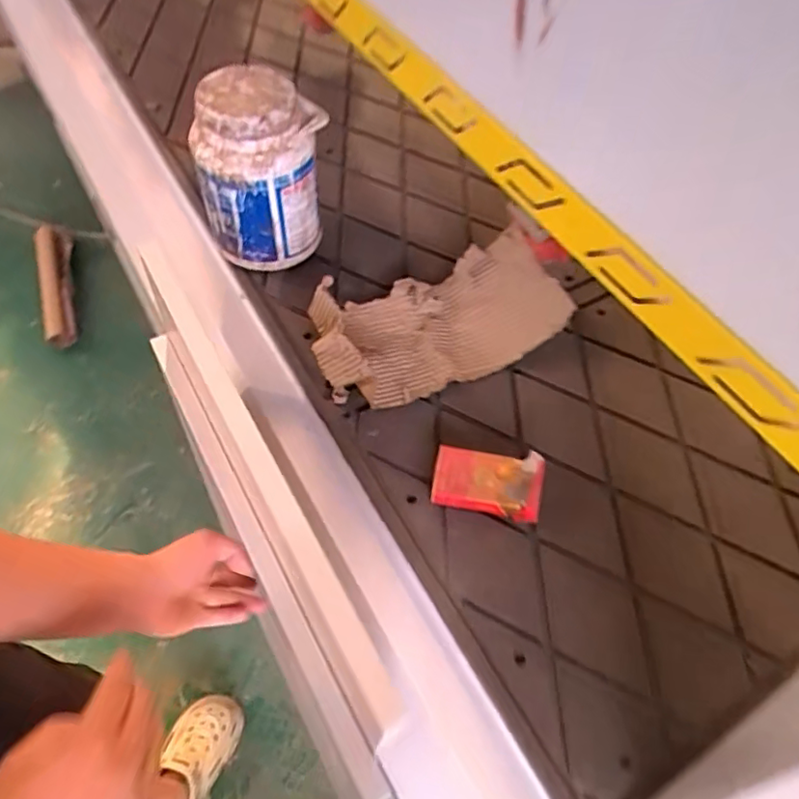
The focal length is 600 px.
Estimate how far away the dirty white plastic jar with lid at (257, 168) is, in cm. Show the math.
Edges: (257, 64), (257, 271)
Physical size ≈ 23.9 cm
Size in the image = 271 - 64 = 207 px
Depth = focal length * physical size / size in the image = 600 * 23.9 / 207 = 69.3 cm
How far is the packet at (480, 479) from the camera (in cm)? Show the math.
Edges: (433, 473), (542, 489)
Physical size ≈ 11.1 cm
Size in the image = sqrt((542 - 433)^2 + (489 - 473)^2) = 110 px
Depth = focal length * physical size / size in the image = 600 * 11.1 / 110 = 60.5 cm
